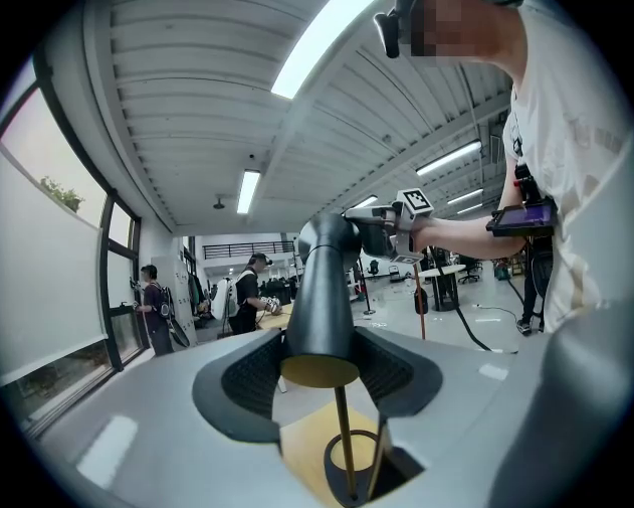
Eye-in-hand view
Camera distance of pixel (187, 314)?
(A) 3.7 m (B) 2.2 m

(B)

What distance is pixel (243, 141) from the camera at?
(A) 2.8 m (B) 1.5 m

(B)

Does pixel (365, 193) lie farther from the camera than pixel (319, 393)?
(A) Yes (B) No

(A)

